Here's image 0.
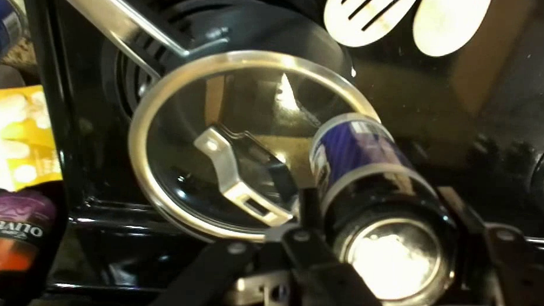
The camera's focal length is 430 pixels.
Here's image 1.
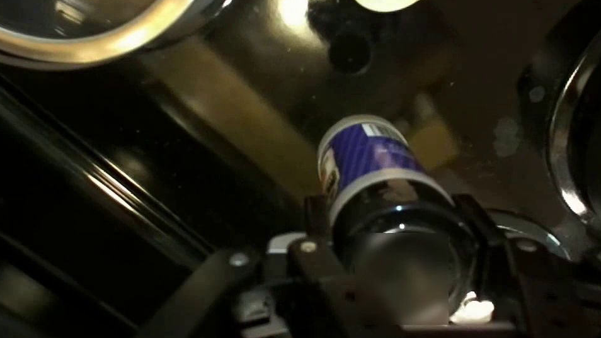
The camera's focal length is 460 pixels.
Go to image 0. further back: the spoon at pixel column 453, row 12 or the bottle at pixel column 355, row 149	The spoon.
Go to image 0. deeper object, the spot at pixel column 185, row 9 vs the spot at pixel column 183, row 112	The spot at pixel column 185, row 9.
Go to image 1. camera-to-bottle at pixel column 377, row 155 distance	7 in.
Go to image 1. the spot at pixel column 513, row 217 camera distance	15 in.
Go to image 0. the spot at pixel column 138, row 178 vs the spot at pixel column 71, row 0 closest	The spot at pixel column 71, row 0.
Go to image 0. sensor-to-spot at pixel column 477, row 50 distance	15 in.
